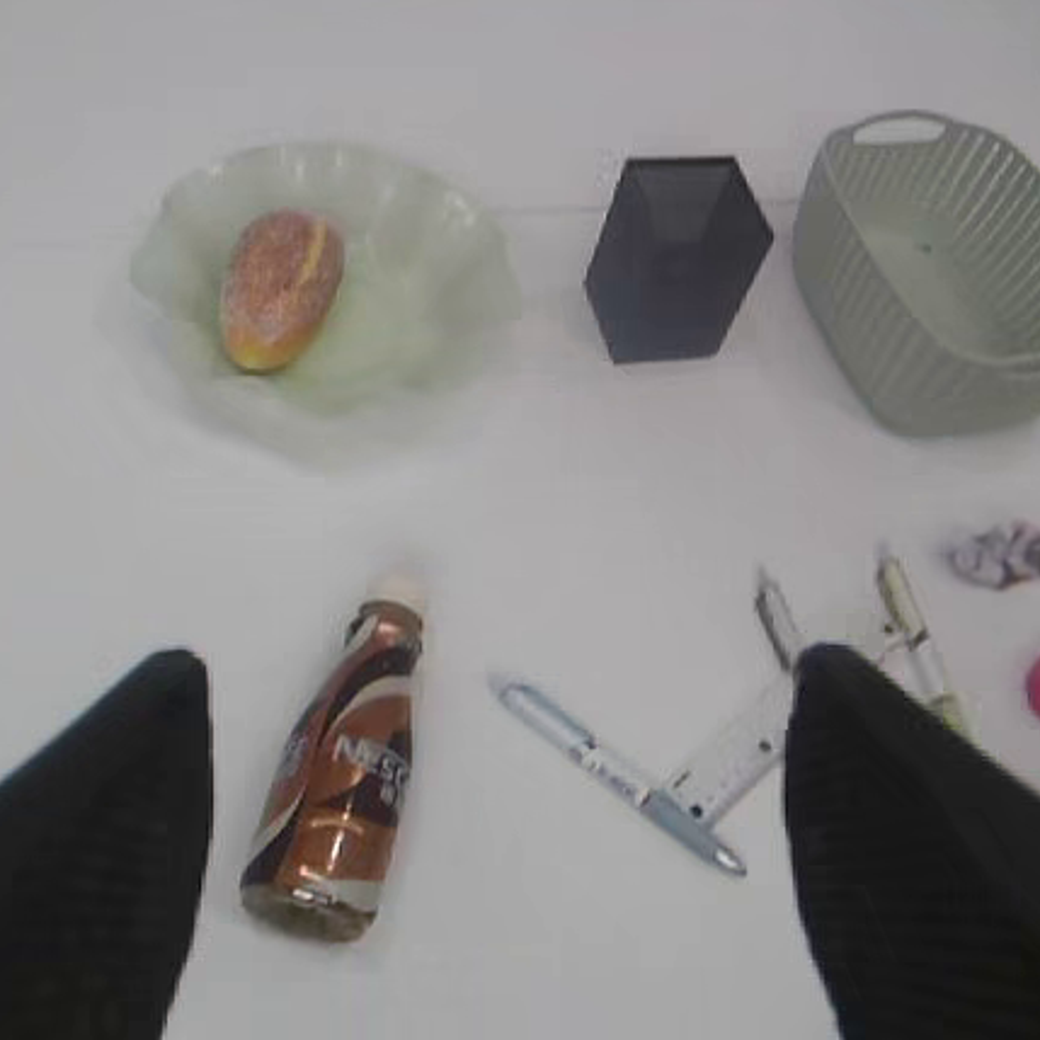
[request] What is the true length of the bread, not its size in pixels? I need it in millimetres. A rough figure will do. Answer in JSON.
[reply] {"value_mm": 98}
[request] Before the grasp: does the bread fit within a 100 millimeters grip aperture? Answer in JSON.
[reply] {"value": true}
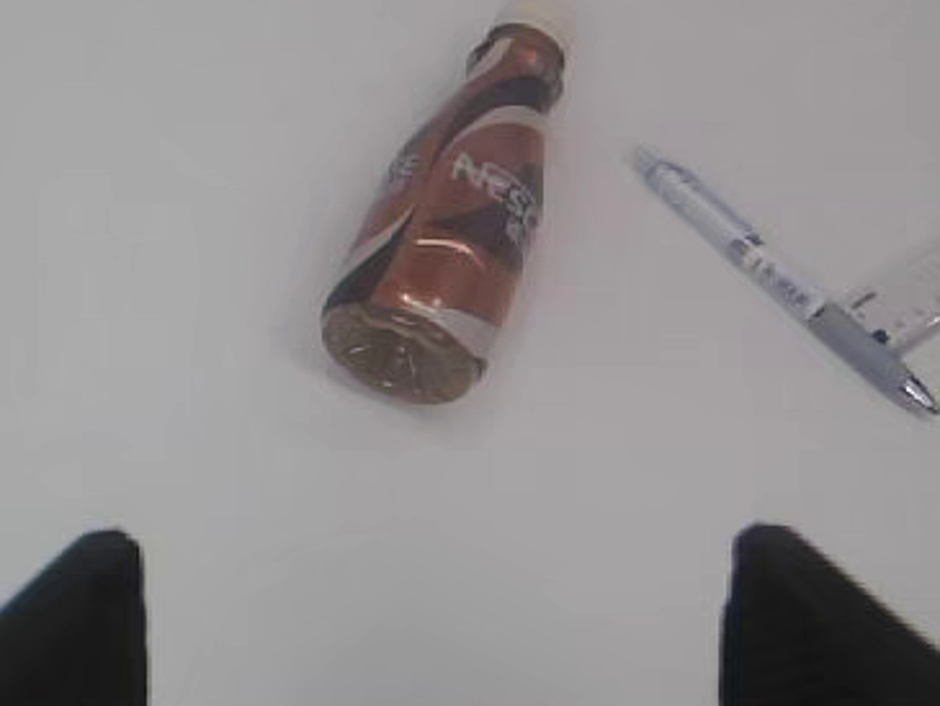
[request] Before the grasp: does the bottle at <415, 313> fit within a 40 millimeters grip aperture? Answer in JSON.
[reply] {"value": false}
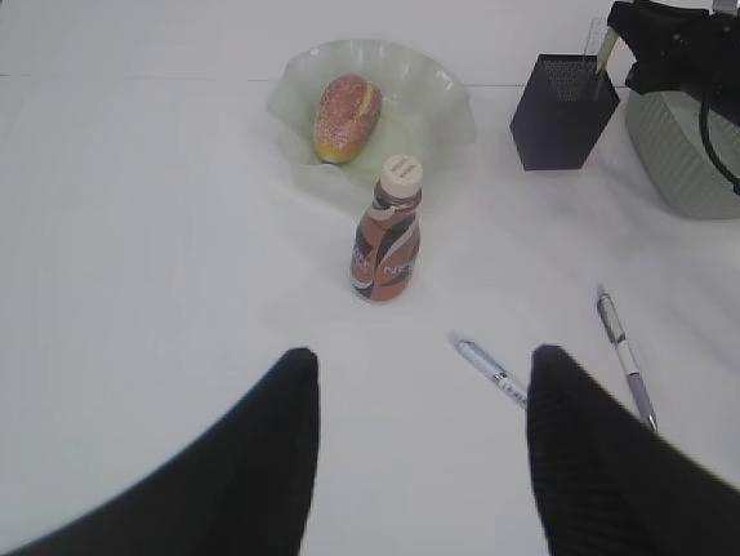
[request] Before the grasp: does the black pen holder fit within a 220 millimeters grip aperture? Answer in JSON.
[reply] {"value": true}
